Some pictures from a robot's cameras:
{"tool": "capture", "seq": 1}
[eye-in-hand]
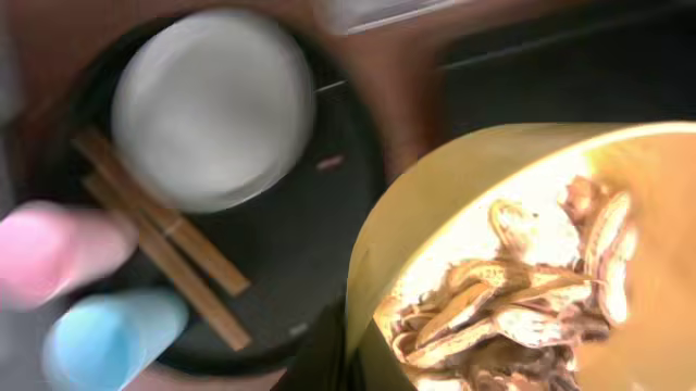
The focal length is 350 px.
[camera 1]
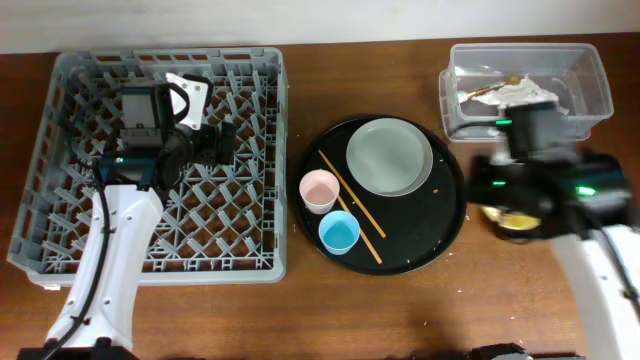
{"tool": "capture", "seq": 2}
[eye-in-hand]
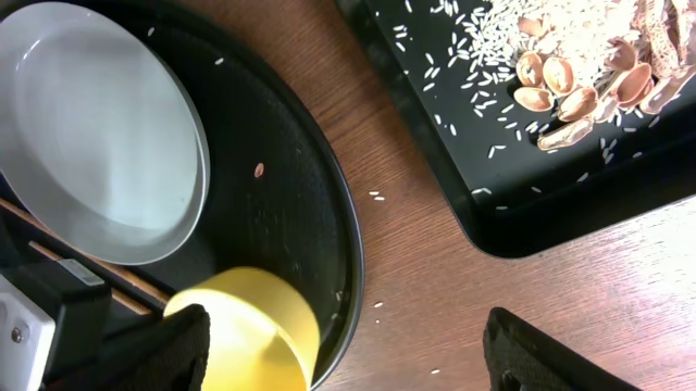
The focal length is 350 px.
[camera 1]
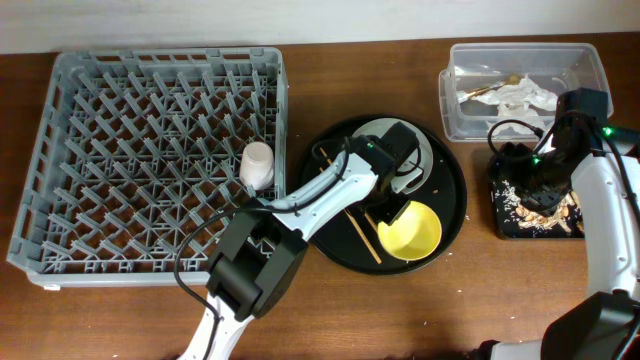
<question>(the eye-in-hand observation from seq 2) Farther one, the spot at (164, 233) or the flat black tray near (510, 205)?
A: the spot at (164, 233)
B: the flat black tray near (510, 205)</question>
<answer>A: the spot at (164, 233)</answer>
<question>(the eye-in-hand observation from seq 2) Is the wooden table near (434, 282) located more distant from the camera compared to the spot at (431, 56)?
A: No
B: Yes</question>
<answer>B: Yes</answer>
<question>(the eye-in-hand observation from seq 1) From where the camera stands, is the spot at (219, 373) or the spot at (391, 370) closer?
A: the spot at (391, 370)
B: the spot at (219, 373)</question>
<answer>A: the spot at (391, 370)</answer>
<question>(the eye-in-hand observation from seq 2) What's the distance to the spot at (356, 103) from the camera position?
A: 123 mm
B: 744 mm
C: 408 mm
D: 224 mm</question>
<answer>D: 224 mm</answer>
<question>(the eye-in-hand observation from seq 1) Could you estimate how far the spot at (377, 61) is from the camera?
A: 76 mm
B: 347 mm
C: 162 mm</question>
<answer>B: 347 mm</answer>
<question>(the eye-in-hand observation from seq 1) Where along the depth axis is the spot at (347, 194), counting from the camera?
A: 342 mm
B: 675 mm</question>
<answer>A: 342 mm</answer>
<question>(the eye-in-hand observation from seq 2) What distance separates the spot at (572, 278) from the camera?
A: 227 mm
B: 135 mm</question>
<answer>A: 227 mm</answer>
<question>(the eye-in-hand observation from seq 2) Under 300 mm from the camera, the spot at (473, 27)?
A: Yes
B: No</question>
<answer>A: Yes</answer>
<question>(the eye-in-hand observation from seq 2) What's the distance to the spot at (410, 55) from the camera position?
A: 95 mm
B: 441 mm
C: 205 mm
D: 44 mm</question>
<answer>C: 205 mm</answer>
